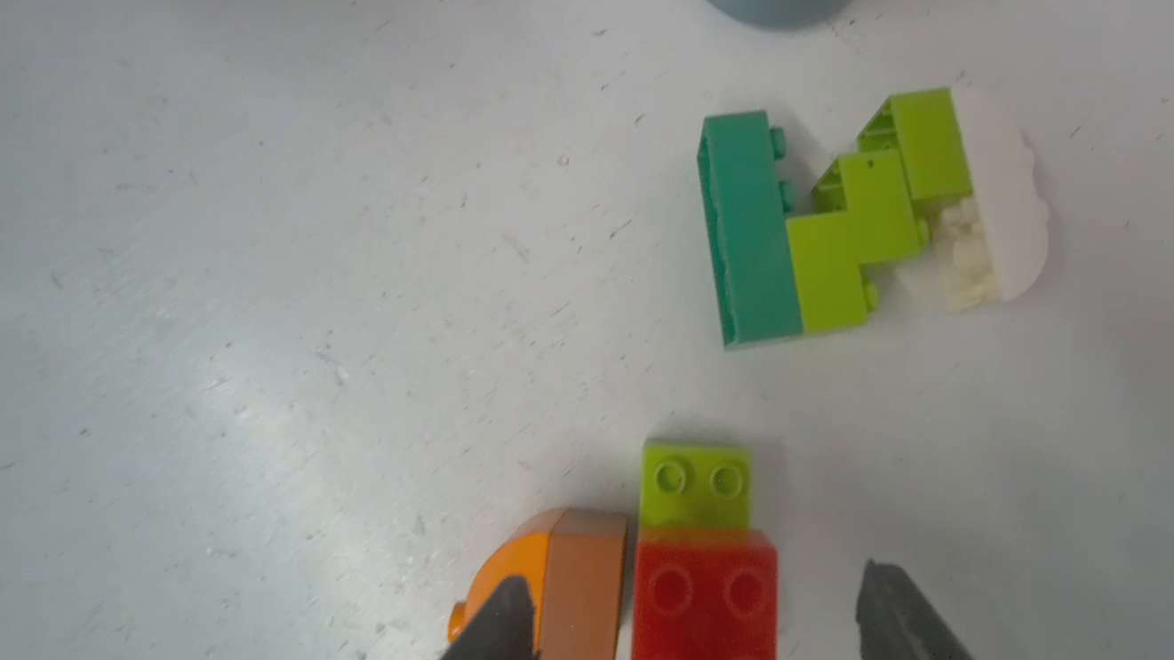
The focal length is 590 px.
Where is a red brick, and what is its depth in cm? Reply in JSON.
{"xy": [704, 624], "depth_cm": 12.8}
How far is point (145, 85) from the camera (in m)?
0.198
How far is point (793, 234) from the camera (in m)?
0.167
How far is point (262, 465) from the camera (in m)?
0.178
